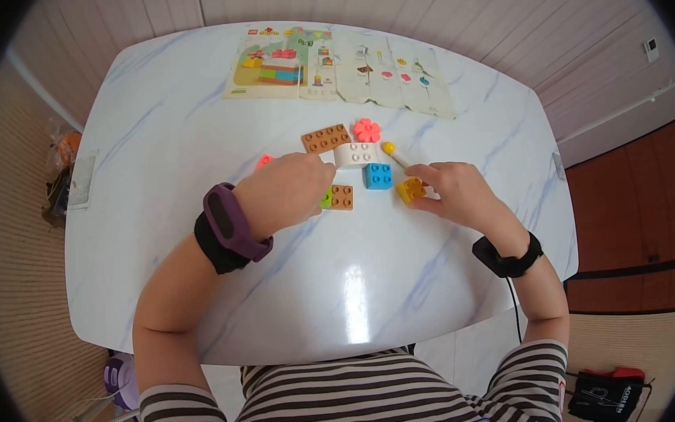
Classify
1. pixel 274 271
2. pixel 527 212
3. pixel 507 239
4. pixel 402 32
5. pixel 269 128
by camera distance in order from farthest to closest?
pixel 402 32 → pixel 527 212 → pixel 269 128 → pixel 274 271 → pixel 507 239

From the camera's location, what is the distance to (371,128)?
1.109 feet

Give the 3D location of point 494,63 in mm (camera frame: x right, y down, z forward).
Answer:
(454, -437, 511)

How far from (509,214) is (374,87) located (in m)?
0.29

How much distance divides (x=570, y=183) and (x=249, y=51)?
181.7 cm

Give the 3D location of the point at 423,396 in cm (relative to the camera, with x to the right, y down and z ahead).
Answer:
(9.2, 19.7, 19.5)

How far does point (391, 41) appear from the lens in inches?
16.32

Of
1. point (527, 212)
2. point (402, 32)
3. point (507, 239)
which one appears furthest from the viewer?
point (402, 32)

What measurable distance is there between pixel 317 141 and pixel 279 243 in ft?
0.47

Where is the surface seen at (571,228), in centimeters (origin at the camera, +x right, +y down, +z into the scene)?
(66.3, 4.1, 45.2)

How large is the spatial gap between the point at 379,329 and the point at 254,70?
1.449 ft

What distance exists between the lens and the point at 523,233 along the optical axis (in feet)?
0.76

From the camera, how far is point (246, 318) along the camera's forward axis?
27.2cm

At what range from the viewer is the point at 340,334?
29.1 cm

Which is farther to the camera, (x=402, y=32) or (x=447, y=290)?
(x=402, y=32)

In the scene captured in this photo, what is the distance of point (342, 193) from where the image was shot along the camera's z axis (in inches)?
12.51

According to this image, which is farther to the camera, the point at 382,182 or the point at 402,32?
the point at 402,32

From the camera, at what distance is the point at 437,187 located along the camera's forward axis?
26.4cm

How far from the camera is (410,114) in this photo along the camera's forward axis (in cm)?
38.2

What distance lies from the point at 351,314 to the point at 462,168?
228 mm

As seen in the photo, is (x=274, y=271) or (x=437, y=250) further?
(x=437, y=250)

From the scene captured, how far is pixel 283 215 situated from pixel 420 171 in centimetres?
17.9

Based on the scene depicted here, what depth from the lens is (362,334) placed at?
0.30 metres
